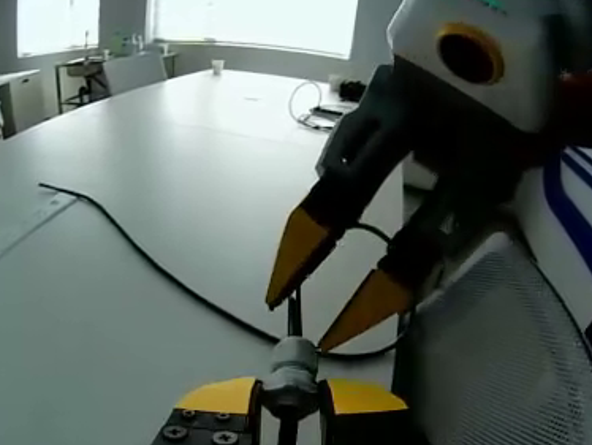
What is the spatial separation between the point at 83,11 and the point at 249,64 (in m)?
2.138

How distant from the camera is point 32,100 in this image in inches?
101.66

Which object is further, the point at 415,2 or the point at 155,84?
the point at 155,84

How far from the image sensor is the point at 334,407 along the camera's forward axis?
84 mm

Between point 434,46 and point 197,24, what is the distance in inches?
112.39

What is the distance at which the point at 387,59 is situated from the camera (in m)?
2.032

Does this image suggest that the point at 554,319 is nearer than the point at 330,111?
Yes

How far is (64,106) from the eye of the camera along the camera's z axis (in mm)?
2814

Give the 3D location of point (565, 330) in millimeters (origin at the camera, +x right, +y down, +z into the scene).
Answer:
(214, 83, 191)

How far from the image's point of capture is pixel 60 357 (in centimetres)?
27.4

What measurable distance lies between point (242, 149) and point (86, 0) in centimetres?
337.6

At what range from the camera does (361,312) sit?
14.5 cm

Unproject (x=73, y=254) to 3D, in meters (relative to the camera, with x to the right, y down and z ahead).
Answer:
(-0.325, 0.045, 0.411)

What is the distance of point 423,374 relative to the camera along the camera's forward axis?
31.8cm

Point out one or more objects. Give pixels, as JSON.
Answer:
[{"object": "small grey cable gland", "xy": [290, 376]}]

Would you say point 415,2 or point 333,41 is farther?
point 333,41

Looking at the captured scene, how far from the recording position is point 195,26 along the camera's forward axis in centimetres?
234.5

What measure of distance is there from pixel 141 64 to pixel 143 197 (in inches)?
51.55
